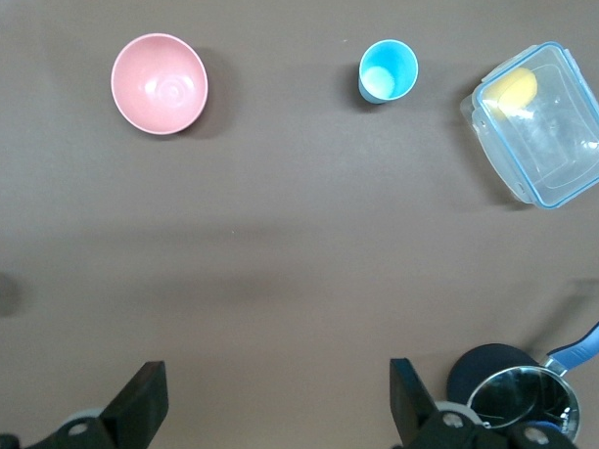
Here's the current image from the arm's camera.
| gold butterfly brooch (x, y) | Not in view |
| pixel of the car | Not visible |
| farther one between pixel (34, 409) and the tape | No tape in view |
